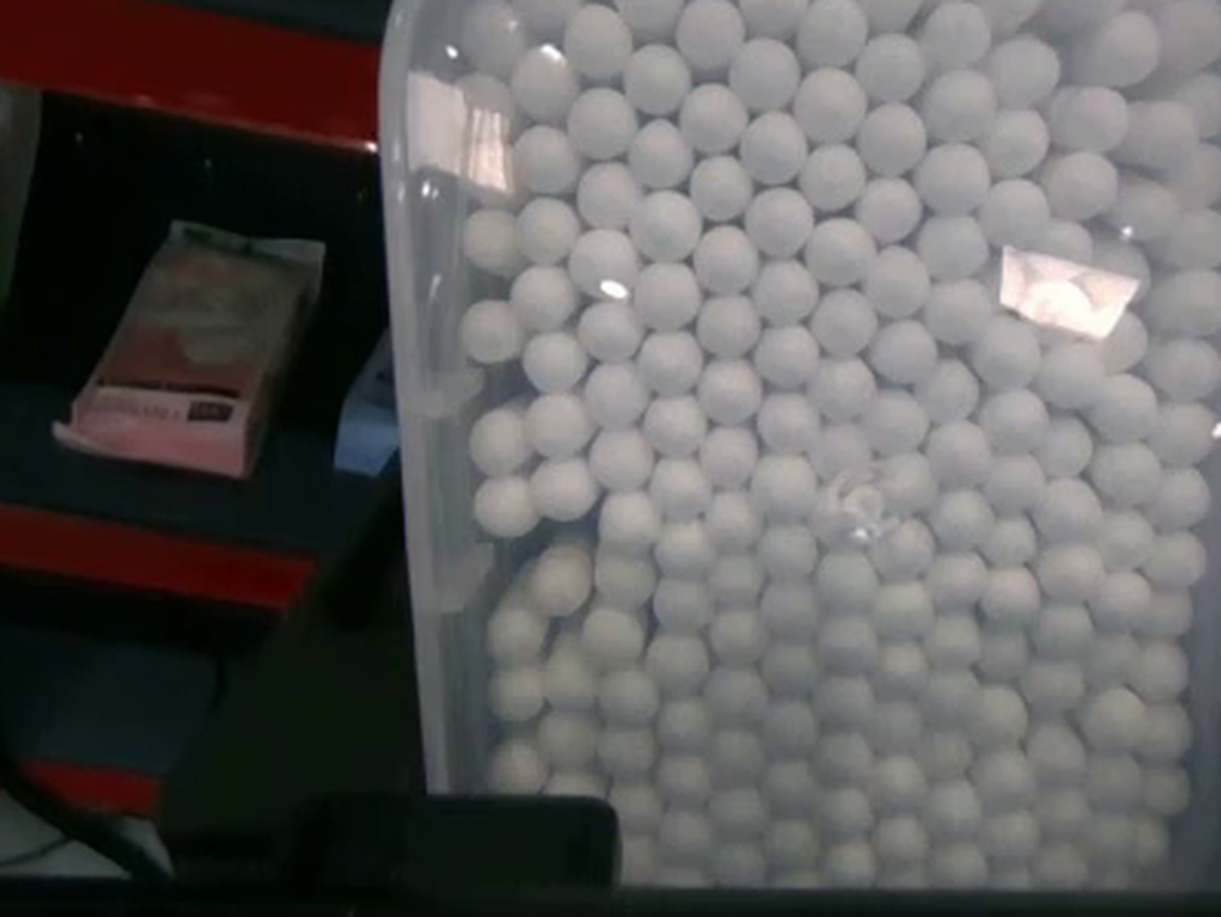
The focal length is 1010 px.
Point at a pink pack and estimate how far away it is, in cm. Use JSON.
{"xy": [170, 409], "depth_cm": 67.6}
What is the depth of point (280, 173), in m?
0.805
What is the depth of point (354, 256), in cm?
82.7
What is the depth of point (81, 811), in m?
0.888
